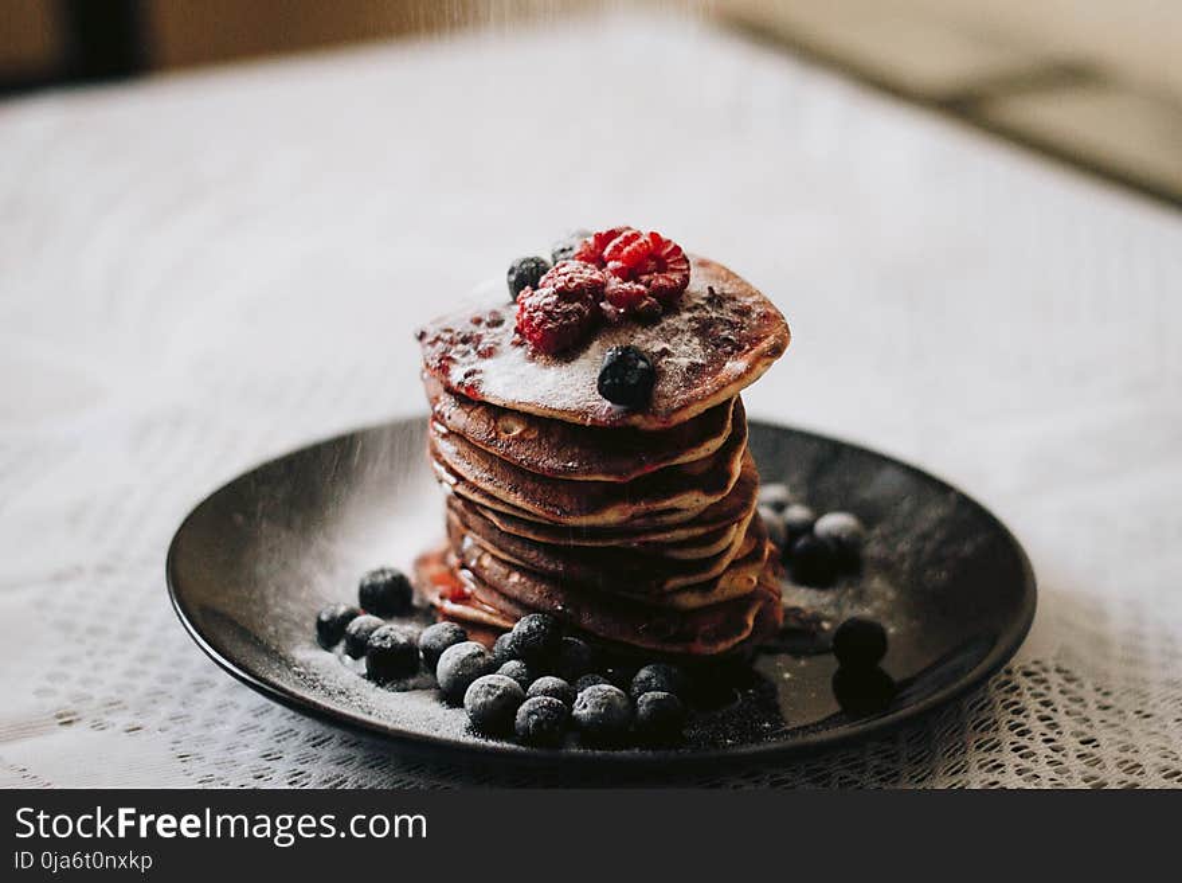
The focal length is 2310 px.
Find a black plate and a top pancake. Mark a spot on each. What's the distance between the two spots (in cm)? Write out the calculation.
Black plate: at (771, 708), depth ≈ 59.9 cm
Top pancake: at (568, 379), depth ≈ 60.4 cm
Offset in the image plane ≈ 10.0 cm
Depth offset = 60.4 − 59.9 = 0.5 cm
Straight-line distance = √(offset in the image plane² + depth offset²) = √(10.0² + 0.5²) = 10.0 cm
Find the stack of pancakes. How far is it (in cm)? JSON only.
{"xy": [606, 479], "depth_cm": 59.6}
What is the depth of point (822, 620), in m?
0.65
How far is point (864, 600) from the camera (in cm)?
66.2
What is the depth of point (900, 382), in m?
0.86
